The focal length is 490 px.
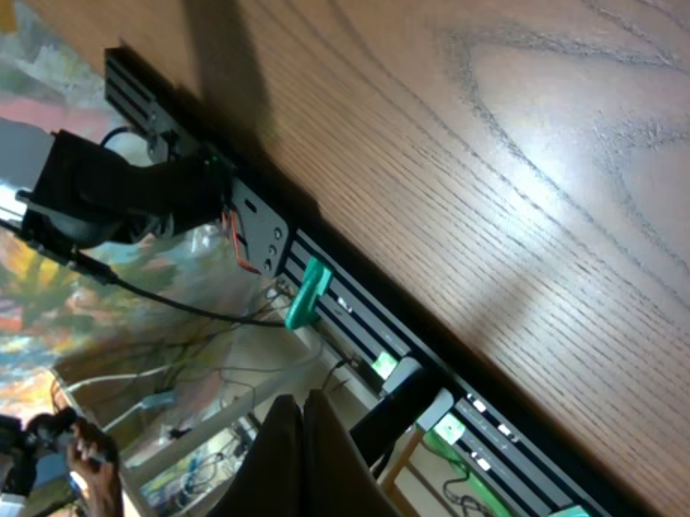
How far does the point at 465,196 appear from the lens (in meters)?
0.30

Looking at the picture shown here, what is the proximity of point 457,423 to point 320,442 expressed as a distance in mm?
302

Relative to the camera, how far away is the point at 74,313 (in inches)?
49.60

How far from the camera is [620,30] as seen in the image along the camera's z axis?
0.732 feet

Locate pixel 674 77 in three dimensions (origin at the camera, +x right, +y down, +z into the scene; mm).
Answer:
(139, -77, 218)

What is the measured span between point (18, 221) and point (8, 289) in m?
0.94

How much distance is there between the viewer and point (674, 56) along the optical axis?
0.705 ft

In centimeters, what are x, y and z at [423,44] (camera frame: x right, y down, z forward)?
(4.4, -12.3, 28.2)

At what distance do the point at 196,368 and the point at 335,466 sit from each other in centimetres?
179.7

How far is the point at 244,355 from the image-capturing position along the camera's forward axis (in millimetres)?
1903

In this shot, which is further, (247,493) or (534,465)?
(534,465)

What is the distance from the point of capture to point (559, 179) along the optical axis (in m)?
0.26

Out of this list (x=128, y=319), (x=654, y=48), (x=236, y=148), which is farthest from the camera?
(x=128, y=319)

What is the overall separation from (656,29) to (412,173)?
143mm

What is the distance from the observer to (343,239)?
383 mm

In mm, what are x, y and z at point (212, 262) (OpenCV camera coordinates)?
(-424, 12, 1525)

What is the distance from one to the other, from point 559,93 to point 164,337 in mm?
1605

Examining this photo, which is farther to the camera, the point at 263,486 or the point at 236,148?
the point at 236,148

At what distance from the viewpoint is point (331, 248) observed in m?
0.38

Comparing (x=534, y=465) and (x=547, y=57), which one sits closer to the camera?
(x=547, y=57)

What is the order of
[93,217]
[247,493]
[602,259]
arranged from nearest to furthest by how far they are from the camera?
1. [247,493]
2. [602,259]
3. [93,217]

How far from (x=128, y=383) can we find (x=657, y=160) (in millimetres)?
1584

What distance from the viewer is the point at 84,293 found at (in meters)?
1.24
